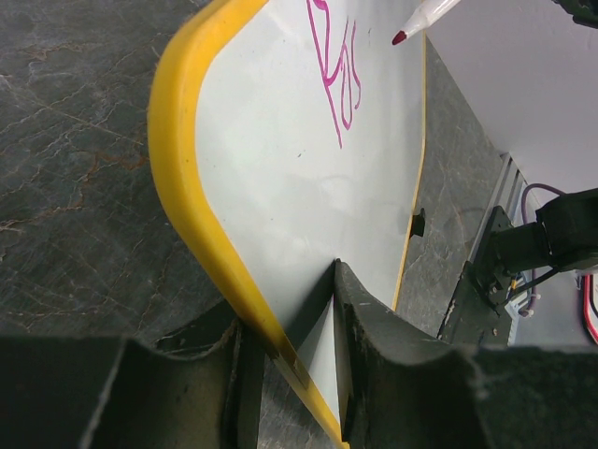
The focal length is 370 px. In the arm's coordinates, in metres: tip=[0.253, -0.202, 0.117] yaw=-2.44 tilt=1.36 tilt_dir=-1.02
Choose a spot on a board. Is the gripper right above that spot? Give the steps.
Board: pixel (285, 116)
Going straight down, the gripper lands at: (299, 273)
Offset right in the image ≈ -0.040 m
Offset up in the image ≈ 0.025 m
Image right, in the arm's axes = (cos(yaw), sin(yaw)) = (cos(-2.44), sin(-2.44)) = (-0.764, -0.645)
Image up, in the arm's axes = (-sin(yaw), cos(yaw)) = (0.645, -0.764)
Move = offset right × image right + offset up × image up = -0.040 × (-0.764, -0.645) + 0.025 × (0.645, -0.764) = (0.047, 0.007) m
New position = tip + move = (0.253, -0.202) + (0.047, 0.007) = (0.300, -0.195) m
Length of the move = √(0.047² + 0.007²) = 0.048 m
Lined up (within 0.02 m)? 0.048 ≥ 0.02, so no
